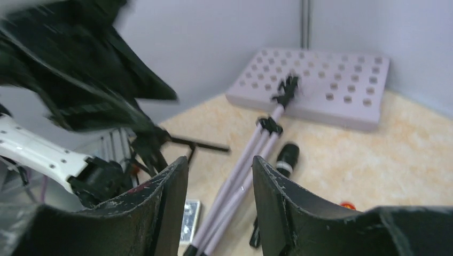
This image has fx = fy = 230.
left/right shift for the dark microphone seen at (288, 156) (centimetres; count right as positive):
14
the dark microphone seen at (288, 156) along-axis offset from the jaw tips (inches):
8
